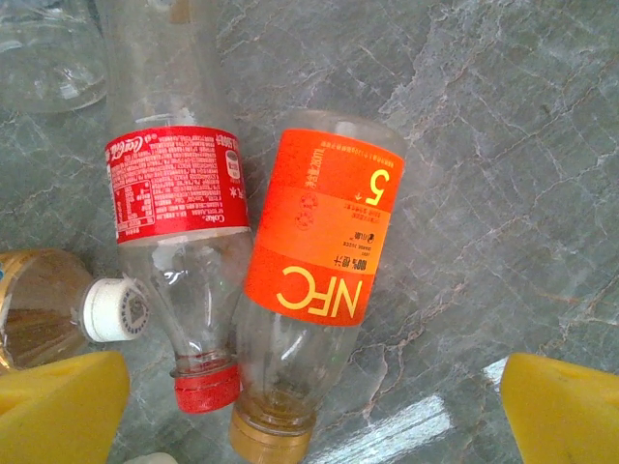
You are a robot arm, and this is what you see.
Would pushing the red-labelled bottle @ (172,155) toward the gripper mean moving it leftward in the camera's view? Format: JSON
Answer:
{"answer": "no"}
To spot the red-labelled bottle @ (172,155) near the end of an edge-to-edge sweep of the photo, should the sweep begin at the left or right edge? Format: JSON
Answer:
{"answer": "right"}
